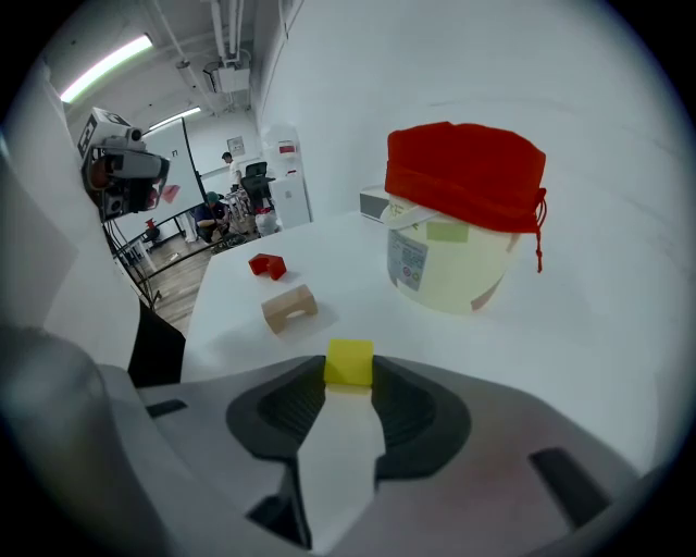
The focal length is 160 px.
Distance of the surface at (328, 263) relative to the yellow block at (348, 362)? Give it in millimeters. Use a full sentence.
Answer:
The distance separating the yellow block at (348, 362) and the surface at (328, 263) is roughly 205 mm.
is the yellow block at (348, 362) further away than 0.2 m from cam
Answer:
No.
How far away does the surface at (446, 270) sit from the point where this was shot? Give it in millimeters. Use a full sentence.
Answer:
Relative to the camera, the surface at (446, 270) sits at a depth of 151 mm.
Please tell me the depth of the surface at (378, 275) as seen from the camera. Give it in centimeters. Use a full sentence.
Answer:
From the lens, the surface at (378, 275) is about 25.0 cm away.
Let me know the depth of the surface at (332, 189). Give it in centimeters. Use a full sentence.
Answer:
The surface at (332, 189) sits 92.9 cm from the camera.
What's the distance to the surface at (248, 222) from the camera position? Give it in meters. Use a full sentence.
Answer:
From where the picture was taken, the surface at (248, 222) is about 2.648 m away.
